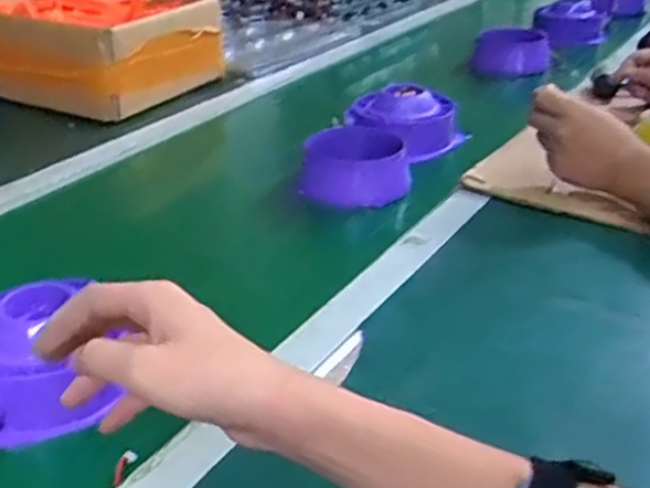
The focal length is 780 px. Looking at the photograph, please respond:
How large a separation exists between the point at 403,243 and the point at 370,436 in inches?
15.91

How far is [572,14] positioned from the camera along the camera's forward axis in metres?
1.36

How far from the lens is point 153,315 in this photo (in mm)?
389

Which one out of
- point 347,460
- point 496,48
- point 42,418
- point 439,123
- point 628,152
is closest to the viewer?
point 347,460

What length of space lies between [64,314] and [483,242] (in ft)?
1.47

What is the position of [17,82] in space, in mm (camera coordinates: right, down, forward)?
(-440, -231, 1098)

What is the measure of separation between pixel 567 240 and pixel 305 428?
0.44 m

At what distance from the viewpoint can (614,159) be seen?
0.79m

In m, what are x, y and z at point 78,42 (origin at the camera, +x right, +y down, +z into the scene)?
(-0.315, -0.258, 0.989)

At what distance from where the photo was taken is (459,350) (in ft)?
2.07

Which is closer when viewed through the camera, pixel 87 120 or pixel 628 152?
pixel 628 152

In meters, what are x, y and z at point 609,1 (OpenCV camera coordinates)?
(0.509, -0.434, 1.431)

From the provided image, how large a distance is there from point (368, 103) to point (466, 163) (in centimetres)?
14.7

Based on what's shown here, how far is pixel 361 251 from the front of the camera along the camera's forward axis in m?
0.85

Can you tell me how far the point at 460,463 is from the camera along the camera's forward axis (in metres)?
0.36

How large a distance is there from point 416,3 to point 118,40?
2.800 ft

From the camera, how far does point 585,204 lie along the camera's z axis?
808 millimetres

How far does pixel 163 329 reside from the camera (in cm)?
38.7

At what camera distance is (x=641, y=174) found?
2.528 ft

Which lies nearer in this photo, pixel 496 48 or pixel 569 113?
pixel 569 113

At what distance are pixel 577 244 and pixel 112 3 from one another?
775 millimetres

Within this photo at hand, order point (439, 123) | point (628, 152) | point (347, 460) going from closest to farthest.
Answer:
point (347, 460), point (628, 152), point (439, 123)

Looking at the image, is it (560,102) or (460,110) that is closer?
(560,102)
